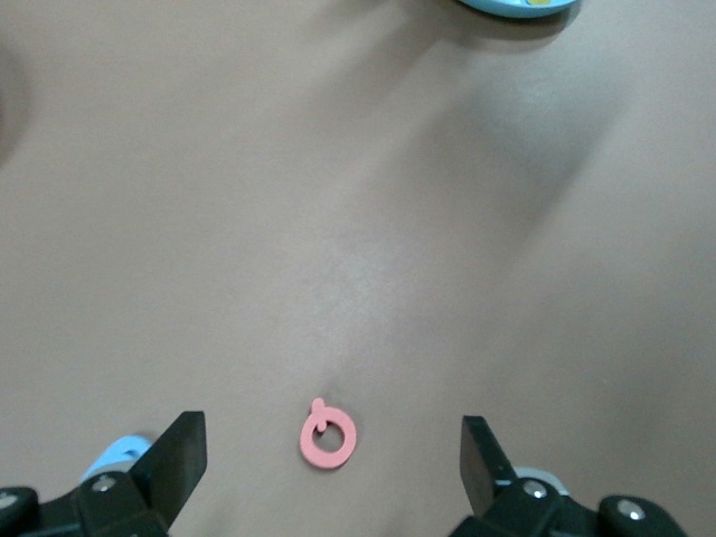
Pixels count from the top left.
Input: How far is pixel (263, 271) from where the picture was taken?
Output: 0.290 metres
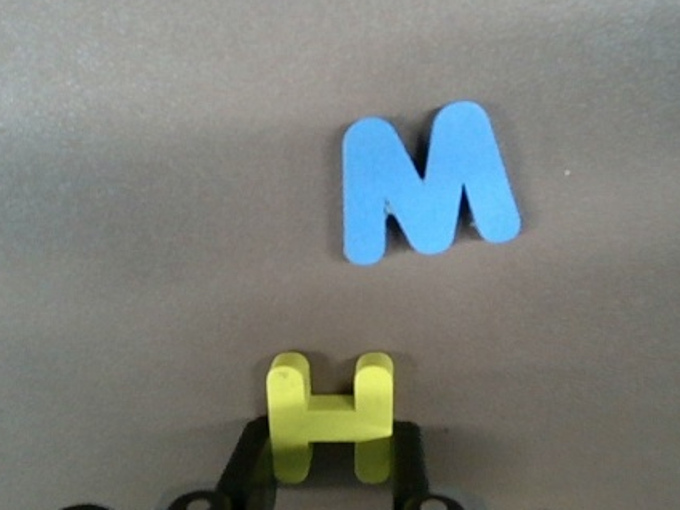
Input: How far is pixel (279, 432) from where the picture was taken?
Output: 0.149 metres
